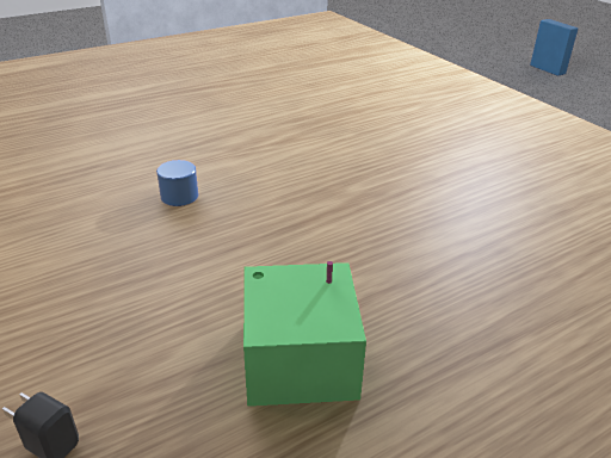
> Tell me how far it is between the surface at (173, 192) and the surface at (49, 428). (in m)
0.294
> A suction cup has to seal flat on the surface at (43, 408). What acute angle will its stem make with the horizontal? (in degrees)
90
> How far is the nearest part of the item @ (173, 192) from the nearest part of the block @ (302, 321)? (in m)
0.186
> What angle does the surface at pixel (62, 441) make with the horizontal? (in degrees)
90
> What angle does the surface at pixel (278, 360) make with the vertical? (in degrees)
0
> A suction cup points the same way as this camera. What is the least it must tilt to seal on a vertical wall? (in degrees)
35
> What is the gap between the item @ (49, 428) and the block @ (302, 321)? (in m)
0.108
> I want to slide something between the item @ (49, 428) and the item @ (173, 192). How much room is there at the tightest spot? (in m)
0.265
